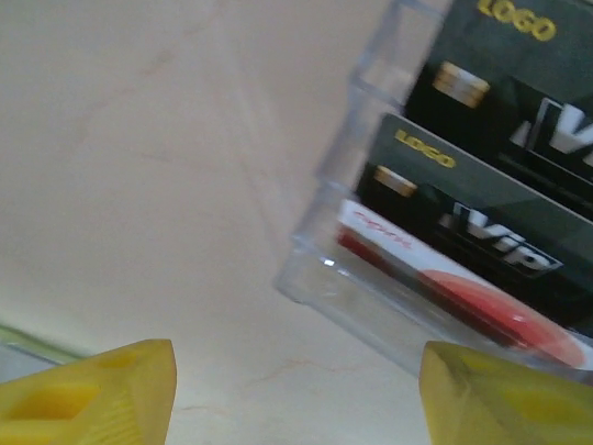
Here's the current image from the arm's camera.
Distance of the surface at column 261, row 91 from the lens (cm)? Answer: 20.7 centimeters
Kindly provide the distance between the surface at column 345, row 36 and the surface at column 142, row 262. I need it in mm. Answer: 151 millimeters
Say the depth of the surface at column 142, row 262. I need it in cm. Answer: 22.5 centimeters
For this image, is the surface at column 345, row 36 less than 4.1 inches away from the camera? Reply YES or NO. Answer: NO
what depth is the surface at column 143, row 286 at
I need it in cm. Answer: 22.6 centimeters
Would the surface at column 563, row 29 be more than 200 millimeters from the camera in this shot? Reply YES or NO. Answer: NO
